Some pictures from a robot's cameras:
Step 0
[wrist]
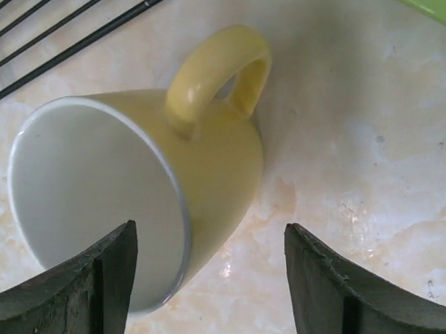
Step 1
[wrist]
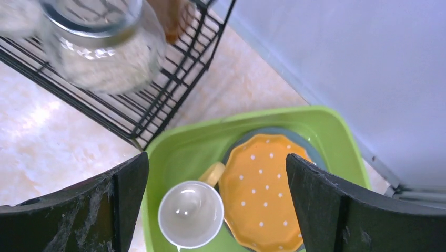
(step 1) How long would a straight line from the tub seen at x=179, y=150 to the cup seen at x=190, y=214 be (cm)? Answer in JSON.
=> {"result_cm": 12.1}
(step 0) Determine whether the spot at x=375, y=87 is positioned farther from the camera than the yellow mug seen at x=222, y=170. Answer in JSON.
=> {"result": true}
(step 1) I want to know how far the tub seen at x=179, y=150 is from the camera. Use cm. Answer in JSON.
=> {"result_cm": 38.5}
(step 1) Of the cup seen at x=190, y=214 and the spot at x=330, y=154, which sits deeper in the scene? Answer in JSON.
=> {"result": "spot at x=330, y=154"}
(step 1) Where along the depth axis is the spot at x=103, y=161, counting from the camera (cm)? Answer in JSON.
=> {"result_cm": 36.1}
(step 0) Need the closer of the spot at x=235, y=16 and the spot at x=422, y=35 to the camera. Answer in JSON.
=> {"result": "spot at x=422, y=35"}
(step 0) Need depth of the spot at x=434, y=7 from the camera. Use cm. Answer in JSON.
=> {"result_cm": 9.8}
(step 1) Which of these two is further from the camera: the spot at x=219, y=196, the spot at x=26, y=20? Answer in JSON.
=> {"result": "spot at x=219, y=196"}
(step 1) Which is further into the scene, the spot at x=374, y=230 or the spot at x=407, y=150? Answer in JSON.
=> {"result": "spot at x=407, y=150"}
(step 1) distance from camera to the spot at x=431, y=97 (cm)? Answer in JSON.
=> {"result_cm": 34.2}
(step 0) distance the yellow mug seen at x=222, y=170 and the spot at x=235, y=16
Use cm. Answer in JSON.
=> {"result_cm": 9.5}
